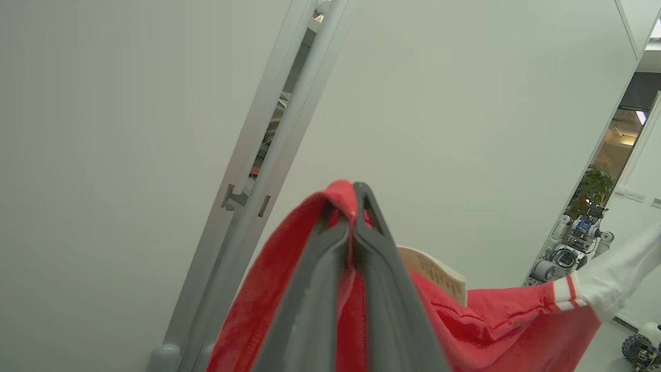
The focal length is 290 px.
How far back from the lens is the spot at (137, 114)?
Answer:
The depth of the spot at (137, 114) is 324 millimetres.
How far back from the lens is the spot at (62, 272)?
Answer:
The depth of the spot at (62, 272) is 343 millimetres.
How far back from the lens is the spot at (302, 157)?
Answer:
The depth of the spot at (302, 157) is 430 millimetres.
How far back from the lens is the spot at (31, 160)?
Answer:
The depth of the spot at (31, 160) is 295 millimetres.
How far back from the lens is the spot at (69, 63)?
Answer:
The depth of the spot at (69, 63) is 282 millimetres.
How far back from the lens is the spot at (154, 74)?
Answer:
The depth of the spot at (154, 74) is 317 millimetres.
